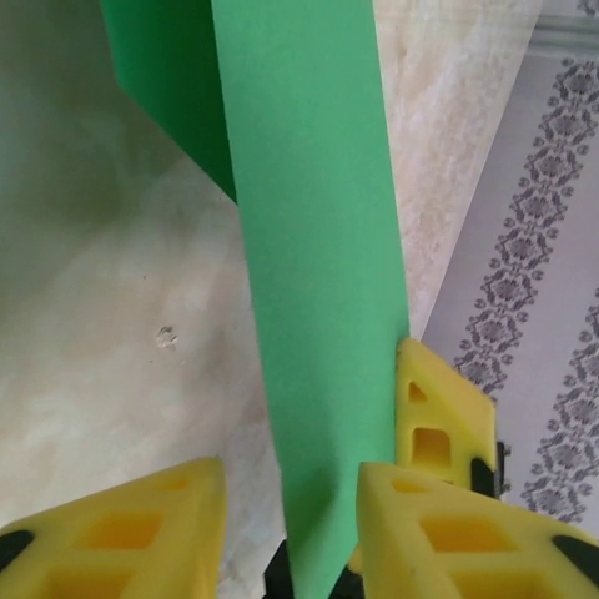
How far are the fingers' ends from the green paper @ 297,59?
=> About 3.0 inches.
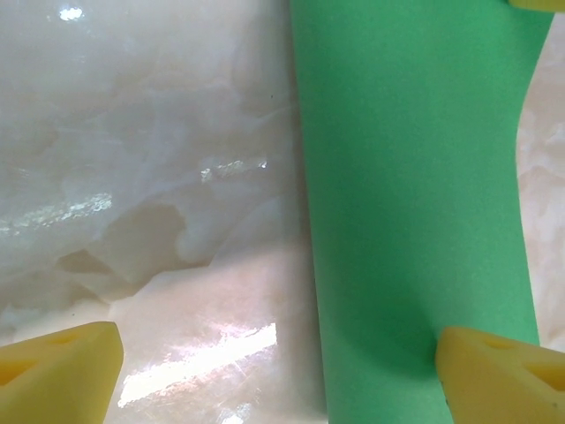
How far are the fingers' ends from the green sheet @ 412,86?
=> About 3.3 inches.
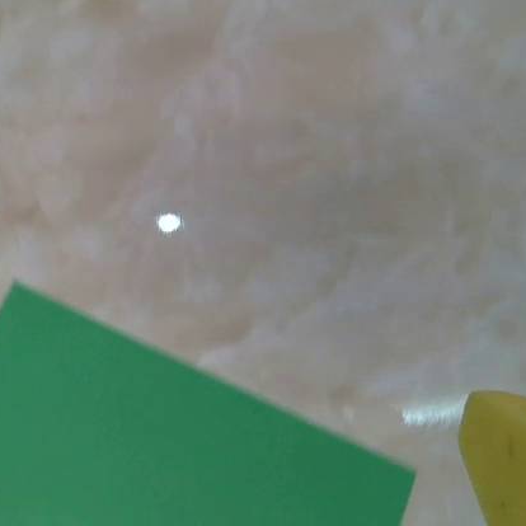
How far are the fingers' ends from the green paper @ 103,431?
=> About 5.2 inches.
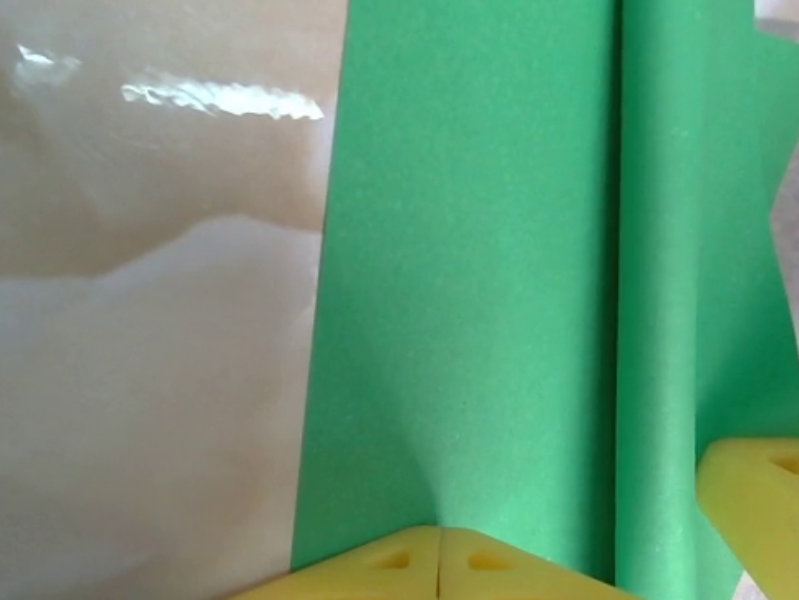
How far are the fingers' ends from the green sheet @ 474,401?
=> About 1.0 inches.
